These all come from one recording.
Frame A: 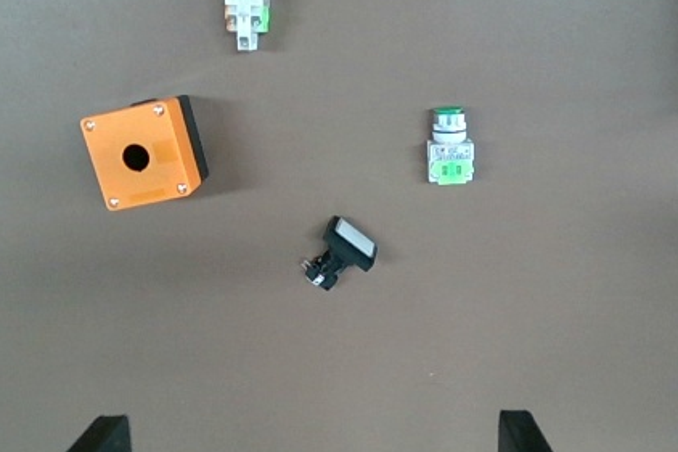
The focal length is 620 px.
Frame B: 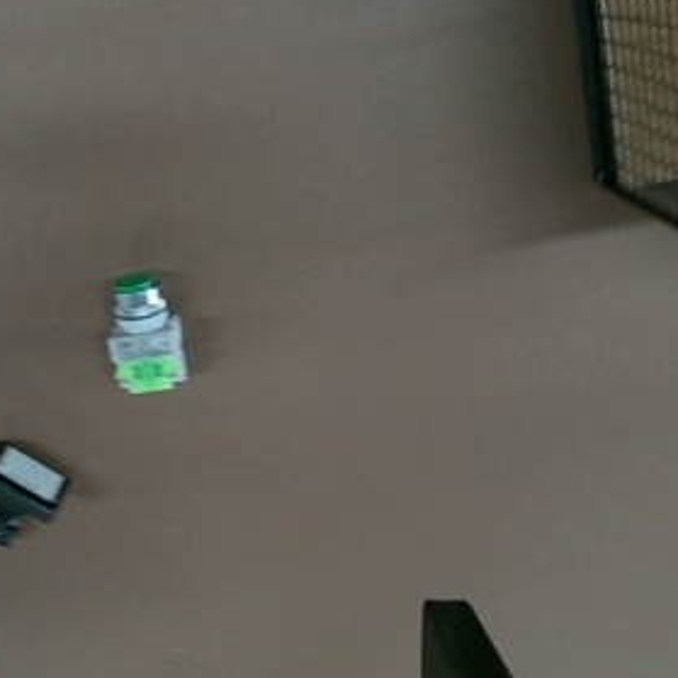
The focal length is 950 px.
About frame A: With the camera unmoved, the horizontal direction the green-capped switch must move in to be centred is left.
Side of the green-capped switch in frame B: left.
